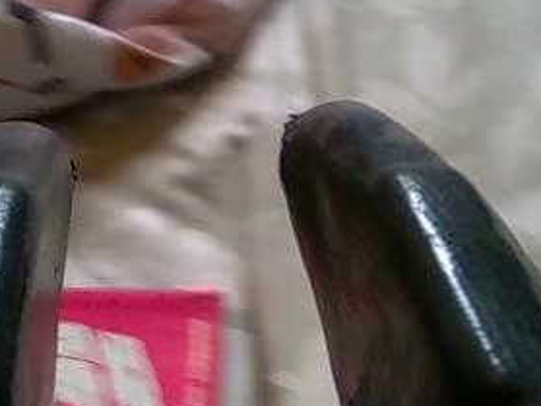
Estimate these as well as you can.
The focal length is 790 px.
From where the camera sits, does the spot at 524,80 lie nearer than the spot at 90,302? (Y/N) N
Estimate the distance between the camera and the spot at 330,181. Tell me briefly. Roughly 8.4 centimeters.
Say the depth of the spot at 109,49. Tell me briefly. 33.0 centimeters, roughly.
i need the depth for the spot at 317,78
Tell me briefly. Close to 36.5 centimeters.
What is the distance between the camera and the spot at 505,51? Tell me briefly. Roughly 37.4 centimeters.
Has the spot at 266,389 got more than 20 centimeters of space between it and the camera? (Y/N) Y
